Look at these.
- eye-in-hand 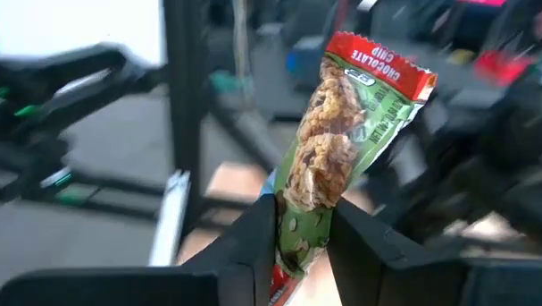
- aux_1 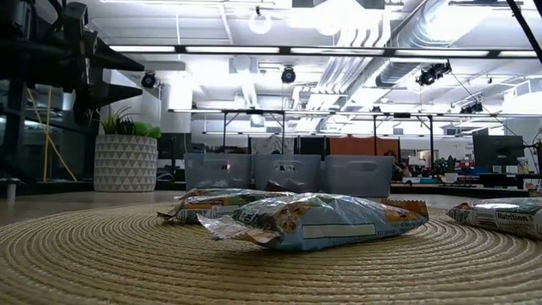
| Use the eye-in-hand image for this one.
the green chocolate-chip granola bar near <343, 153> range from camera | 3.5 inches |
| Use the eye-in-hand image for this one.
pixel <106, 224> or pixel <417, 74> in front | pixel <417, 74> |
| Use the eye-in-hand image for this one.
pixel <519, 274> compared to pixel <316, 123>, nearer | pixel <519, 274> |
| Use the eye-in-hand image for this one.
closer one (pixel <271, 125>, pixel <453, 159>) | pixel <453, 159> |
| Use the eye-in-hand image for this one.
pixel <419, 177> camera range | 16.0 inches |
